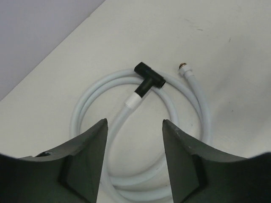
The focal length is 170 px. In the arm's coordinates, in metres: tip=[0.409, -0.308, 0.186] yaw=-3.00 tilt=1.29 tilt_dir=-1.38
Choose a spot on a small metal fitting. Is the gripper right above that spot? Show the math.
Small metal fitting: pixel (183, 66)
Where the gripper would land: (152, 149)
Offset right in the image: about 0.069 m
Offset up in the image: about 0.159 m
Image right, in the arm's axes = (cos(yaw), sin(yaw)) = (cos(-3.00), sin(-3.00)) = (-0.990, -0.141)
Image up, in the arm's axes = (-sin(yaw), cos(yaw)) = (0.141, -0.990)
Move = offset right * image right + offset up * image up = 0.069 * (-0.990, -0.141) + 0.159 * (0.141, -0.990) = (-0.046, -0.167) m
New position = tip + move = (0.409, -0.308) + (-0.046, -0.167) = (0.363, -0.475) m
Distance to move = sqrt((-0.046)^2 + (-0.167)^2) = 0.173 m
Lined up (within 0.02 m)? 0.173 >= 0.02, so no
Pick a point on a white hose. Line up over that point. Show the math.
White hose: pixel (202, 101)
Where the gripper would land: (152, 149)
Offset right in the image: about 0.097 m
Offset up in the image: about 0.083 m
Image right, in the arm's axes = (cos(yaw), sin(yaw)) = (cos(-3.00), sin(-3.00)) = (-0.990, -0.141)
Image up, in the arm's axes = (-sin(yaw), cos(yaw)) = (0.141, -0.990)
Move = offset right * image right + offset up * image up = 0.097 * (-0.990, -0.141) + 0.083 * (0.141, -0.990) = (-0.084, -0.096) m
New position = tip + move = (0.409, -0.308) + (-0.084, -0.096) = (0.325, -0.404) m
Distance to move = sqrt((-0.084)^2 + (-0.096)^2) = 0.128 m
Already lined up (within 0.02 m)? 0.128 >= 0.02, so no
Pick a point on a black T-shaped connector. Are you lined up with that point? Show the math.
Black T-shaped connector: pixel (149, 79)
Where the gripper would land: (152, 149)
Offset right in the image: about 0.001 m
Offset up in the image: about 0.128 m
Image right, in the arm's axes = (cos(yaw), sin(yaw)) = (cos(-3.00), sin(-3.00)) = (-0.990, -0.141)
Image up, in the arm's axes = (-sin(yaw), cos(yaw)) = (0.141, -0.990)
Move = offset right * image right + offset up * image up = 0.001 * (-0.990, -0.141) + 0.128 * (0.141, -0.990) = (0.017, -0.127) m
New position = tip + move = (0.409, -0.308) + (0.017, -0.127) = (0.426, -0.435) m
Distance to move = sqrt(0.017^2 + (-0.127)^2) = 0.128 m
Lined up (within 0.02 m)? 0.128 >= 0.02, so no
